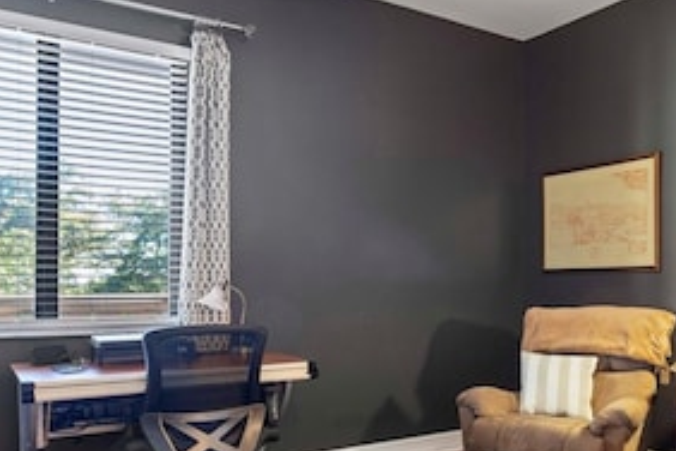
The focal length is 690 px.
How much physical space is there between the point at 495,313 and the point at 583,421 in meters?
1.60

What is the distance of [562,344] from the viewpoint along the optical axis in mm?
3542

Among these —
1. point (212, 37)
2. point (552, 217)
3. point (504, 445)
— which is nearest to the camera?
point (504, 445)

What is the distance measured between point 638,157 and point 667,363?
4.30 ft

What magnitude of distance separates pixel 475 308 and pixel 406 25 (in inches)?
74.2

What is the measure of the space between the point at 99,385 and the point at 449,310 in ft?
7.37

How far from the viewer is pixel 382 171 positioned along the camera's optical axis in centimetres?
438

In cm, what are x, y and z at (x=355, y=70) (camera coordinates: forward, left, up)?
(434, -15, 92)

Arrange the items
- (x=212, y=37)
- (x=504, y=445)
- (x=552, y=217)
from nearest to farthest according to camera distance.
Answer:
(x=504, y=445) < (x=212, y=37) < (x=552, y=217)

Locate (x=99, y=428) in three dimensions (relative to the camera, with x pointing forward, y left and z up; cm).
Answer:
(329, 100, -90)

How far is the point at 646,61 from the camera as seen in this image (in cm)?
395

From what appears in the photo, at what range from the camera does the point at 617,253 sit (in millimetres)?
4043

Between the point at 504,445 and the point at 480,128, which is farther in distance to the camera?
the point at 480,128

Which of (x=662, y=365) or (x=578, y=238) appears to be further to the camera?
(x=578, y=238)

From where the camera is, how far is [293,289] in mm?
4056

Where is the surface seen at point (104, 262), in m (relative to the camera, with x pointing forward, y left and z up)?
(3.70, 1.08, -0.20)

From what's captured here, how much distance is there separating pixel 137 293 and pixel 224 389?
0.96 m

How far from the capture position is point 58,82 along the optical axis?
3694mm

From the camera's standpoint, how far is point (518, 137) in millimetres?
4883

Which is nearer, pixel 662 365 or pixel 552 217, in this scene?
pixel 662 365

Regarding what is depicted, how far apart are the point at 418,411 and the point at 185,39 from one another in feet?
8.23

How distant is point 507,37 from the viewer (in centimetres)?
490

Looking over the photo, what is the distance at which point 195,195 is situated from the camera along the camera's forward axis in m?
3.73
